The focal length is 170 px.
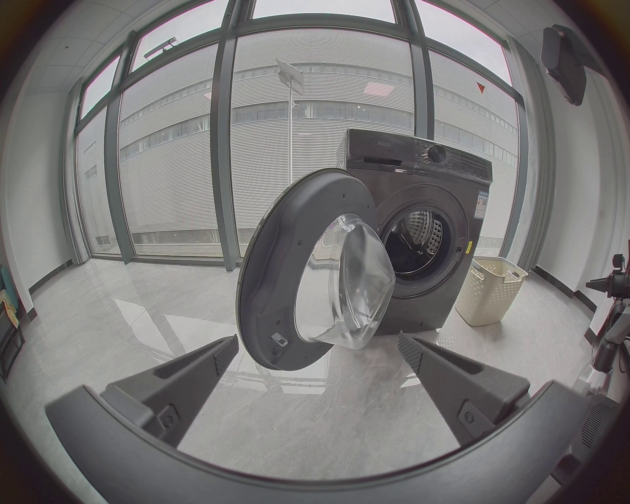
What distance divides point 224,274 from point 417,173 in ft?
4.517

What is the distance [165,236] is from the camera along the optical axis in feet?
4.439

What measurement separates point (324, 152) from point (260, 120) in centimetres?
52.9

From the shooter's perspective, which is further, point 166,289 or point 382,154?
point 166,289

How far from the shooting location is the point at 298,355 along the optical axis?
30.5 cm

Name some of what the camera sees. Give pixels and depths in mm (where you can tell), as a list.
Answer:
- machine (421, 236)
- open door (309, 269): 260 mm

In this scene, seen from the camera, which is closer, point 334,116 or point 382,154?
point 382,154

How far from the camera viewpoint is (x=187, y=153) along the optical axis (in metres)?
1.058

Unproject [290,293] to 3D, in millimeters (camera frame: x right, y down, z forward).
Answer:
(-34, 60, 242)

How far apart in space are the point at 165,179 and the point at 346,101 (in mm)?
1604

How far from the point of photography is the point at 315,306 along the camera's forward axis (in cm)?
26.0

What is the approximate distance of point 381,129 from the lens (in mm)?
1018

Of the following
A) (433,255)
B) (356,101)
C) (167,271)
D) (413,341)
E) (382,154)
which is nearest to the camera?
(413,341)

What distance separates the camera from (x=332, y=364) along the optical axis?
619 mm

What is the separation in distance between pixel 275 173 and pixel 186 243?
108.0 centimetres

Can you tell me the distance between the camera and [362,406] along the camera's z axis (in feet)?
1.483

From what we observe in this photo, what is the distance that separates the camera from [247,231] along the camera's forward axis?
1.342m

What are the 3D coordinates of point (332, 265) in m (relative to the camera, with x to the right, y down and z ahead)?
(0.029, 0.021, 0.262)
